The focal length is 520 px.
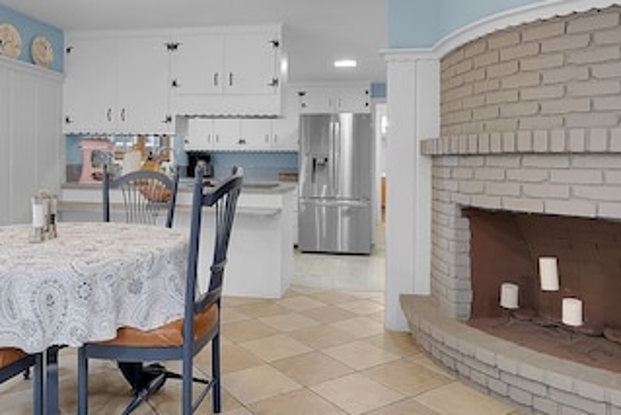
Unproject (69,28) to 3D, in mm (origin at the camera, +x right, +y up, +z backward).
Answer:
(-2161, 1601, -4348)

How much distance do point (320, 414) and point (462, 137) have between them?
5.22ft

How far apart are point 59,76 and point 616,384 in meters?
4.51

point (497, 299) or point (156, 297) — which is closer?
point (156, 297)

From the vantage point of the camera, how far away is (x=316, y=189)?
21.2 feet

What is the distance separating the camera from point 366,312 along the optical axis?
13.2 ft

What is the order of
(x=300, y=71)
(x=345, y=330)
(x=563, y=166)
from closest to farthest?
(x=563, y=166)
(x=345, y=330)
(x=300, y=71)

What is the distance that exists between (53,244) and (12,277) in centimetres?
40

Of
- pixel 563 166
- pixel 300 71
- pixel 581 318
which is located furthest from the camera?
pixel 300 71

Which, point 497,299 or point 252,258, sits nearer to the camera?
point 497,299

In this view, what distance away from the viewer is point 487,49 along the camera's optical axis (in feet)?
9.35

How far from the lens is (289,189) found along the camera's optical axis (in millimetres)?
4411

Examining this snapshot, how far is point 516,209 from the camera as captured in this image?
2.67 metres

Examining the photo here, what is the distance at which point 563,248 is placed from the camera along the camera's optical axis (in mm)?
3109

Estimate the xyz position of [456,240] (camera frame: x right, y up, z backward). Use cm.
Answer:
(82, -17, -307)

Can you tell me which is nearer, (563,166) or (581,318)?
(563,166)

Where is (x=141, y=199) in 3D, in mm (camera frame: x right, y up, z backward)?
(-1052, 58, -3129)

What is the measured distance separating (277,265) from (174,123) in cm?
154

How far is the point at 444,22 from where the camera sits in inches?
132

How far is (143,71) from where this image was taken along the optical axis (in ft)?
14.6

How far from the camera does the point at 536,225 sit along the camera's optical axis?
3.16m

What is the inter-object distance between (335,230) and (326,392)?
388 centimetres

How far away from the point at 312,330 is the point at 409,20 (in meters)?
2.20
